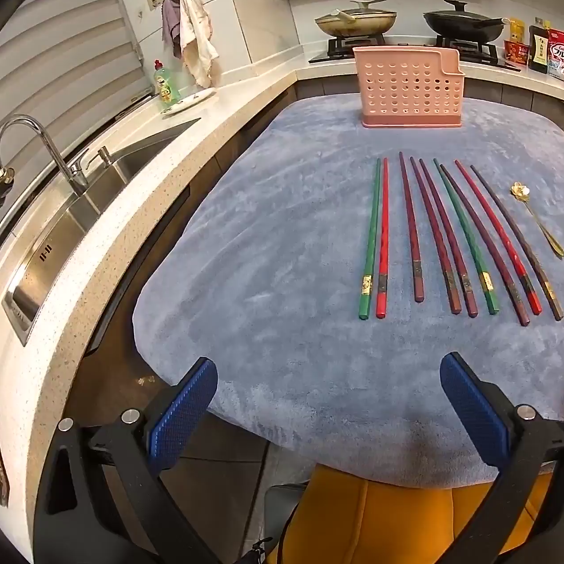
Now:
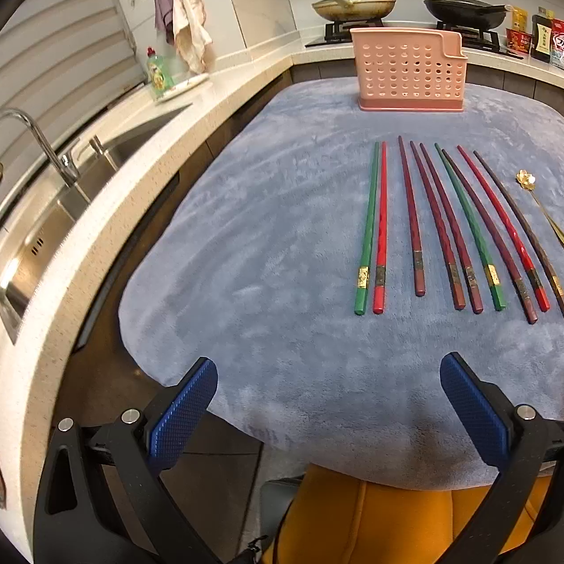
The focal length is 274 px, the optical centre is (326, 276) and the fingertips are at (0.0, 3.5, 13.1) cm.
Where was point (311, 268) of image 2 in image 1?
[318, 276]
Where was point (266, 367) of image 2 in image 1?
[276, 367]
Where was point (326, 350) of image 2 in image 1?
[332, 351]
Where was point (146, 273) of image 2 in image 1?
[159, 281]
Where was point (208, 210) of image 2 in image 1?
[219, 222]
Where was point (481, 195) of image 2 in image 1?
[476, 207]
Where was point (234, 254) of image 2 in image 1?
[245, 263]
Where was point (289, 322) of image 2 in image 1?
[298, 326]
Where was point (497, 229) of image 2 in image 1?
[492, 239]
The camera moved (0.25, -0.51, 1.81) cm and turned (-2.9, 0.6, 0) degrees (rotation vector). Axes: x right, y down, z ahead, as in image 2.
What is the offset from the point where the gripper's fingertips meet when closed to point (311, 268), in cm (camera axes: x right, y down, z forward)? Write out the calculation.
Match in image 1: (318, 276)
Lens distortion: small
With the camera's turn undone = (318, 276) rotated by (2.9, -0.6, 0) degrees = (315, 262)
Shift in y = 262 - 268 = -6 px, too small to triangulate
Estimated depth ~ 22.9 cm
Right of the camera = (x - centre x) * depth / focal length = (311 - 326) * 22.9 / 274 = -1.3 cm
Down from the camera = (y - centre y) * depth / focal length = (268 - 276) * 22.9 / 274 = -0.7 cm
Offset = (right, down, depth) - fingertips = (-1.3, -0.7, 22.9) - (0.0, 3.5, 13.1) = (-1.3, -4.2, 9.8) cm
Between the fingers? no
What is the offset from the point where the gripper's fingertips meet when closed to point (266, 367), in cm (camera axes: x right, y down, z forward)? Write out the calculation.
Match in image 1: (276, 367)
Lens distortion: small
With the camera's turn undone = (276, 367) rotated by (2.9, -0.6, 0) degrees = (274, 352)
Shift in y = 352 - 367 = -15 px
Pixels from centre = 352 - 276 = 76 px
Depth = (focal length * move down - pixels from centre * move ahead) / shift = (274 * (-0.51) - 76 * 1.81) / (-15) = (-139.74 - 137.56) / (-15) = -277.3 / (-15) = 18.5 cm
Right of the camera ~ -4.3 cm
Down from the camera ~ 6.5 cm
Offset = (right, down, depth) - fingertips = (-4.3, 6.5, 18.5) - (0.0, 3.5, 13.1) = (-4.3, 3.0, 5.4) cm
Between the fingers? no
